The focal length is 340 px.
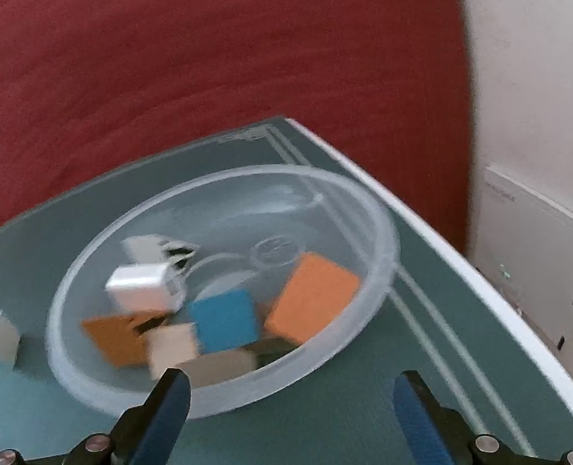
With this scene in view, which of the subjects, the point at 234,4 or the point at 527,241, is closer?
the point at 234,4

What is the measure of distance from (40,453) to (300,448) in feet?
0.502

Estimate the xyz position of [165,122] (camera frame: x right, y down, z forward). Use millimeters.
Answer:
(-219, -208, 584)

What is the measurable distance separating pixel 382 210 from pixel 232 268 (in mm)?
107

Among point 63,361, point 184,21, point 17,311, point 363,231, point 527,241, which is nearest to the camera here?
point 63,361

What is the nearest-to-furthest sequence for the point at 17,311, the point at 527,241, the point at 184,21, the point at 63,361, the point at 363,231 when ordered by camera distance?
the point at 63,361 → the point at 363,231 → the point at 17,311 → the point at 184,21 → the point at 527,241

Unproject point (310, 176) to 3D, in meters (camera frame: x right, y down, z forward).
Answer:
(0.018, -0.043, 0.262)

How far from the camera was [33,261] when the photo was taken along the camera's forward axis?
1.091 ft

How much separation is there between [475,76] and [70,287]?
2.954ft

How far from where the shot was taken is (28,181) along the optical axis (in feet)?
1.744

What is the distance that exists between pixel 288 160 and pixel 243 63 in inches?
12.00

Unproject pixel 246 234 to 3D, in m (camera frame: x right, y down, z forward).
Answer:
(-0.031, 0.002, 0.264)

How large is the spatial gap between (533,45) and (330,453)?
2.569 ft

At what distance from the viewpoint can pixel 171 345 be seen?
0.545ft

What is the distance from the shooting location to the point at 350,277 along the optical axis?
156mm

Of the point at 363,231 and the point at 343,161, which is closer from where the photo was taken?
the point at 363,231

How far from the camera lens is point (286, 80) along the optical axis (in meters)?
0.611

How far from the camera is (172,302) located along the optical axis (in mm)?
200

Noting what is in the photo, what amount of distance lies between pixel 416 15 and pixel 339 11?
18.3cm

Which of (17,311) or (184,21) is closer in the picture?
(17,311)

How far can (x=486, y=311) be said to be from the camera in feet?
0.532

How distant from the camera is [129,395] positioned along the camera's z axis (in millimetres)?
117

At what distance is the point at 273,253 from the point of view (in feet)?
0.783
